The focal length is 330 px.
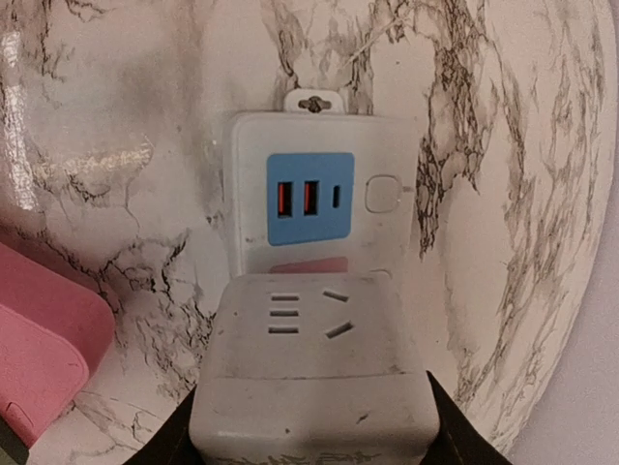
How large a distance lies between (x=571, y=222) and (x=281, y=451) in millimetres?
339

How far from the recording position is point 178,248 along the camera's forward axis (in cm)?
14.2

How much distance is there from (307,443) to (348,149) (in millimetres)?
98

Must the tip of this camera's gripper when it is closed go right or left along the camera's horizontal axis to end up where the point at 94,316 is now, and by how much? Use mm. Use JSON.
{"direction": "left", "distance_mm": 77}

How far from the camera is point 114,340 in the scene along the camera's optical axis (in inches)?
5.62

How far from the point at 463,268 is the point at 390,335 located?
0.518 feet

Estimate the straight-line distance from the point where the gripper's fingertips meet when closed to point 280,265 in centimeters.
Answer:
5.2

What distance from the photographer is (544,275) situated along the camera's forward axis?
0.853 ft

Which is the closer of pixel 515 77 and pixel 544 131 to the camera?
pixel 515 77

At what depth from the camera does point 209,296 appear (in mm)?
153

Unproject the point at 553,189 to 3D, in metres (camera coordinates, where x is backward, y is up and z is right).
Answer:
(-0.228, 0.035, 0.215)

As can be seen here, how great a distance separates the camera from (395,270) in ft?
0.482

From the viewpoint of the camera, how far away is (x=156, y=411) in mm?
163

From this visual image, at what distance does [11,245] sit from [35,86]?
2.80 inches

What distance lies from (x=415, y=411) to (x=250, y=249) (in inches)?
3.16

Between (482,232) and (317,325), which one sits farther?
(482,232)

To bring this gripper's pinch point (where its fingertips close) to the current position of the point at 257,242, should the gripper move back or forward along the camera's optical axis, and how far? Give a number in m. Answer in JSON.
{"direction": "forward", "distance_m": 0.028}

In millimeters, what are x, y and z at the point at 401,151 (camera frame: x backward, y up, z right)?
(-130, 32, 41)

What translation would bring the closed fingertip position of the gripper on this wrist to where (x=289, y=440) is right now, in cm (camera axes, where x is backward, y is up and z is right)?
(3.6, 1.0, -0.4)

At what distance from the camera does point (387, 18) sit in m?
0.140

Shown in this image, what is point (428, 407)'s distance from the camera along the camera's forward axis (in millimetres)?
62

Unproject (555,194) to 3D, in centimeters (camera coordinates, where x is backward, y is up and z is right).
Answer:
(-23.1, 3.1, 22.0)

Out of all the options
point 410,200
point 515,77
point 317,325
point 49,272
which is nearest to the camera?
point 317,325

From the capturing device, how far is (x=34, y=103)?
3.94 inches

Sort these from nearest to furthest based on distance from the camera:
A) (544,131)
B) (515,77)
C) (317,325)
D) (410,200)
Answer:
(317,325) → (410,200) → (515,77) → (544,131)

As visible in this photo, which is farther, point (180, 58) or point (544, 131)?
point (544, 131)

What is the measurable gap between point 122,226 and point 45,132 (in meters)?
0.054
